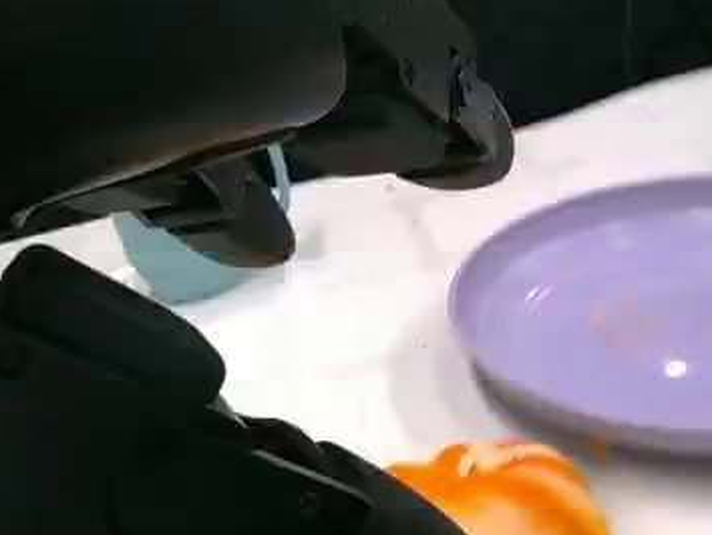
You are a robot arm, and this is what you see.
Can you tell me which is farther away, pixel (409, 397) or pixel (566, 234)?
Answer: Pixel (566, 234).
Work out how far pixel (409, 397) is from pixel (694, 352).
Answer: 11.3 cm.
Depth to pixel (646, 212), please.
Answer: 37.4 cm.
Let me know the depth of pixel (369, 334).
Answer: 37.2 cm.
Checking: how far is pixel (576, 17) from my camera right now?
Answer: 82.7 cm.
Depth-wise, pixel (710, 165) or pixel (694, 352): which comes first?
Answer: Pixel (694, 352).
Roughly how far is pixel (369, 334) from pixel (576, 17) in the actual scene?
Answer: 58.2 cm.
